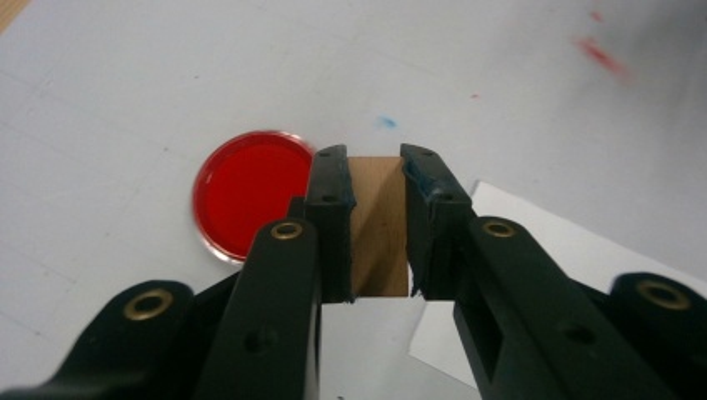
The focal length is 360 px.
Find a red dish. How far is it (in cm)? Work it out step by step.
Location: (252, 195)
Edge pixels: (201, 236), (292, 136)
Apparent span = sqrt((292 - 201)^2 + (236 - 136)^2) = 135 px
Real span ≈ 7.4 cm
Depth = focal length * real span / apparent span = 360 * 7.4 / 135 = 19.7 cm
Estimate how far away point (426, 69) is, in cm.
23.8
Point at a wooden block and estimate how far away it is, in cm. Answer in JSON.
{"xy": [379, 225], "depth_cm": 9.4}
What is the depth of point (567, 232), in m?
0.206
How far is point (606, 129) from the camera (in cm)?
22.4
